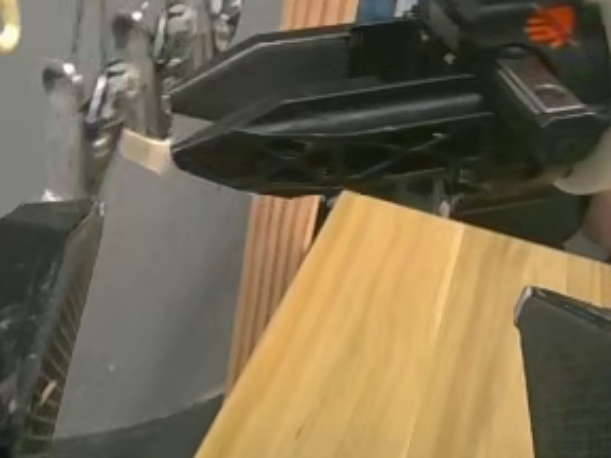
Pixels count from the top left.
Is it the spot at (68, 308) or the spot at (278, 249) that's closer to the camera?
the spot at (68, 308)

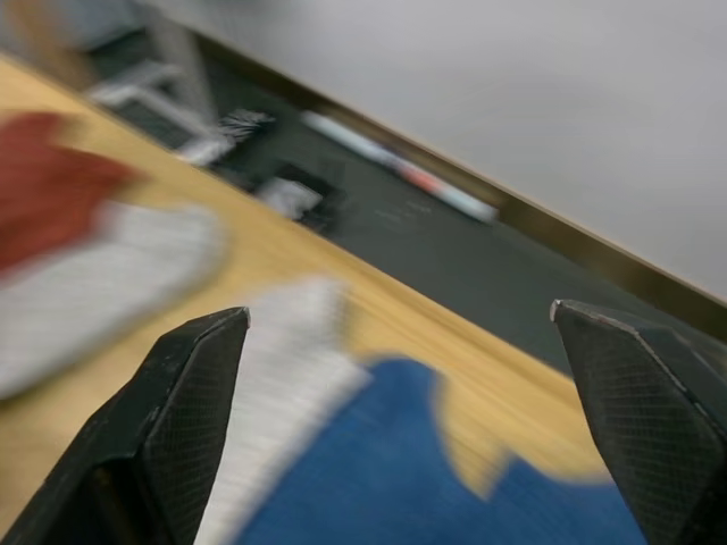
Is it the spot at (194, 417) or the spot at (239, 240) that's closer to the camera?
the spot at (194, 417)

